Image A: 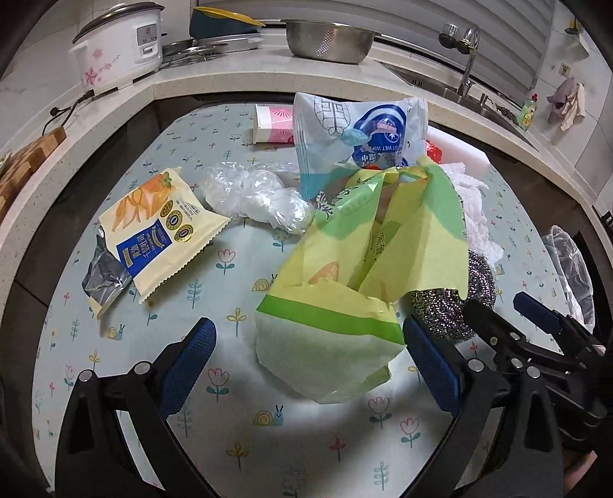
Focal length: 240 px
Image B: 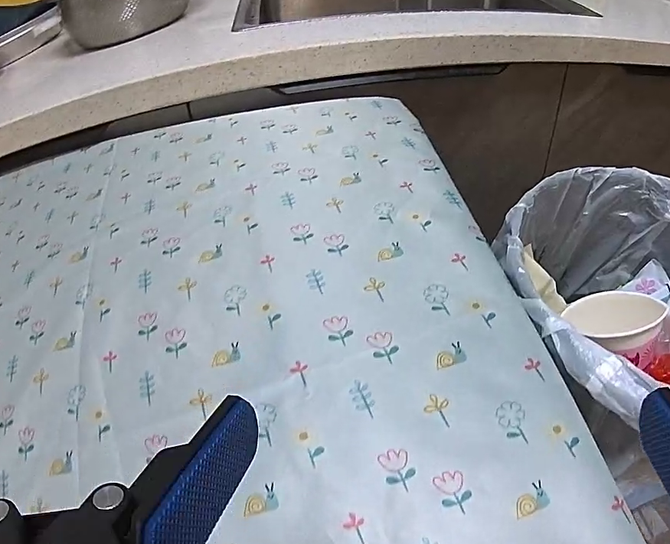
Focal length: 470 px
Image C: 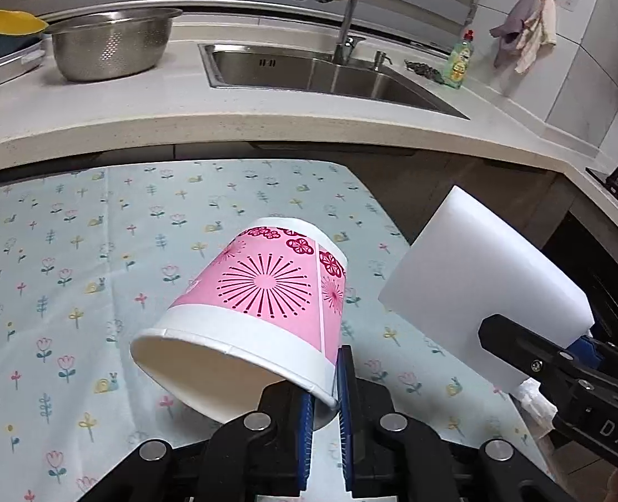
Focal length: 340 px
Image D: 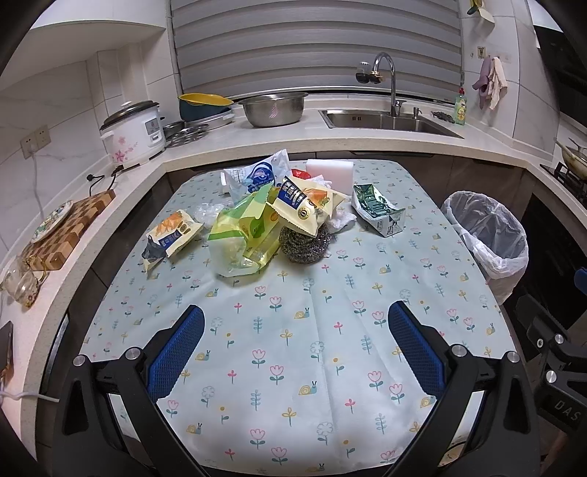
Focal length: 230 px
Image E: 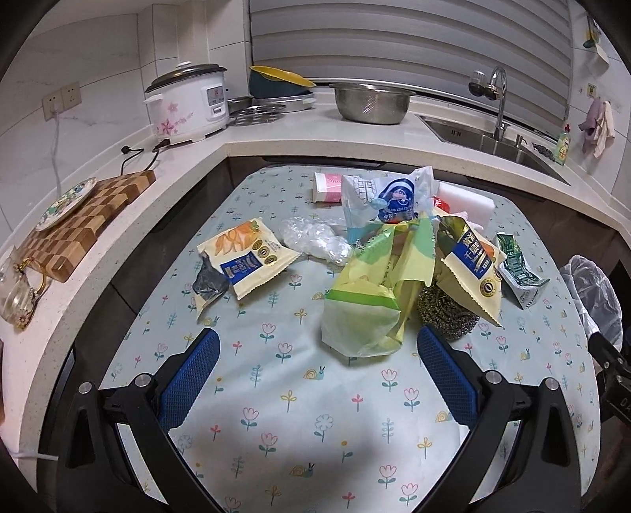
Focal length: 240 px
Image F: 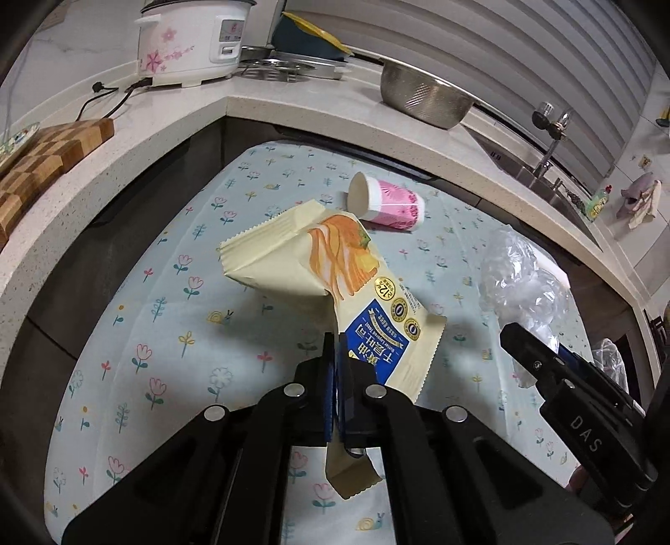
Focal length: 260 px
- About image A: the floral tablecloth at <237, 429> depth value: 11 centimeters
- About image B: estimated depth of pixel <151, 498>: 8 centimeters
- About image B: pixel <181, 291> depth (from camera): 33 centimeters
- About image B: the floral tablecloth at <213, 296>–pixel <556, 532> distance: 26 centimeters
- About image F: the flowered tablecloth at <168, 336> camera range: 17 centimeters
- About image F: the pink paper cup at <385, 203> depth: 27 centimeters
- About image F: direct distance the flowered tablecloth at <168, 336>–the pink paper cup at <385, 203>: 25 centimeters
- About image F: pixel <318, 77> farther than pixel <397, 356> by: 43 centimeters
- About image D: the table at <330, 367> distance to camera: 22 centimeters
